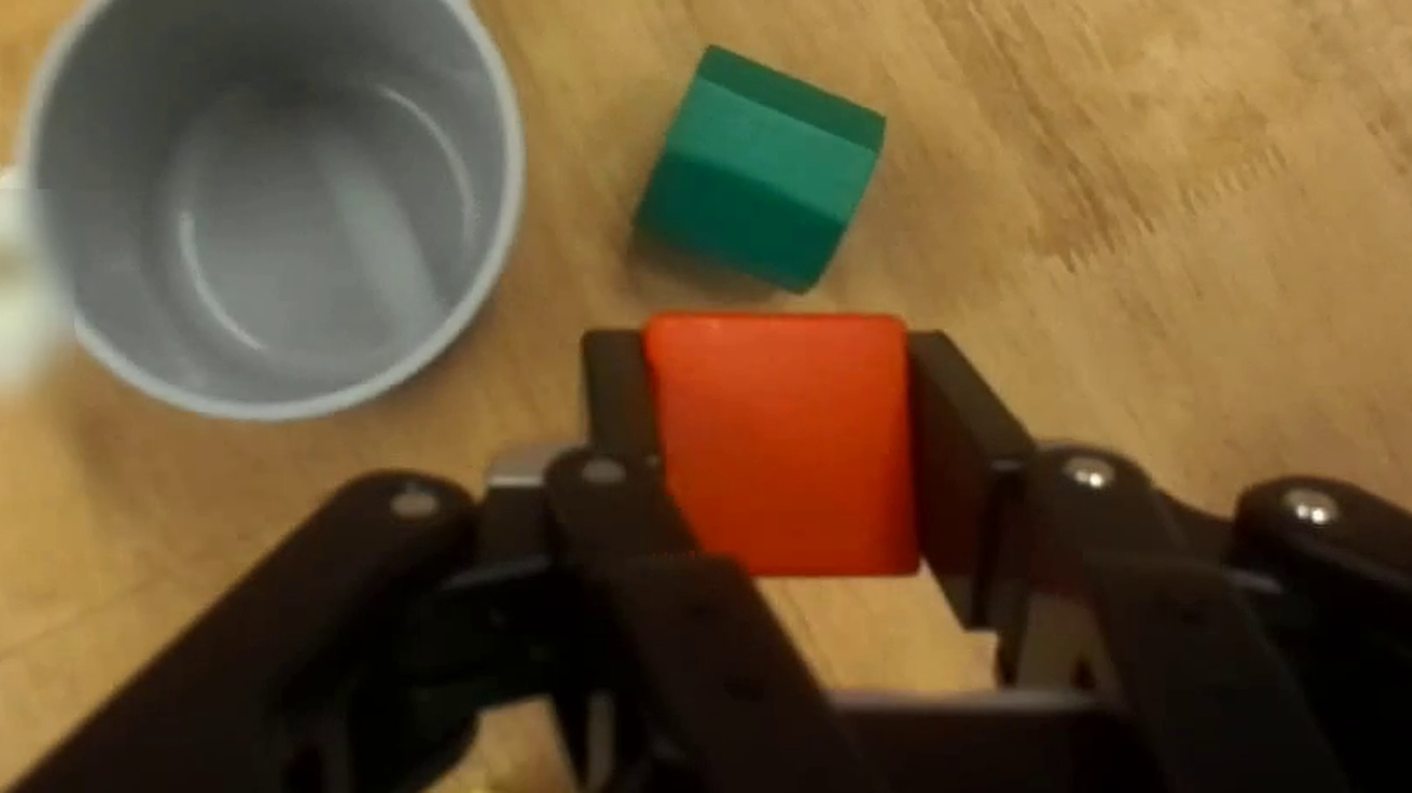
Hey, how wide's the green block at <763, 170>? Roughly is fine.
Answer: 4 centimeters
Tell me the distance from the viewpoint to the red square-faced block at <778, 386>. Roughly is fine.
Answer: 16 centimeters
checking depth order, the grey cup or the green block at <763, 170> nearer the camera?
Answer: the green block
